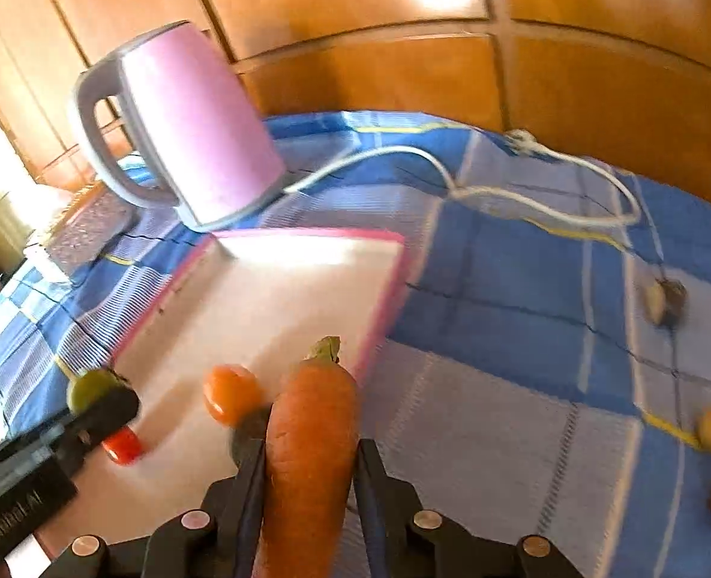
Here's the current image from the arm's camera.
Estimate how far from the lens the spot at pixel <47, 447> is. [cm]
Around 8.8 centimetres.
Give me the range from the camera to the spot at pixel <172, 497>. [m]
Around 0.173 metres.
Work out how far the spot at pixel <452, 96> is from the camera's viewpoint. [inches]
Around 15.9 inches.
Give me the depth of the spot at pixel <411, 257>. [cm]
Around 28.8 centimetres.
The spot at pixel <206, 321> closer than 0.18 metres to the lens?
Nope.
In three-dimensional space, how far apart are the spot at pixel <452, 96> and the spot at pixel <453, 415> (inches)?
Around 15.1 inches.
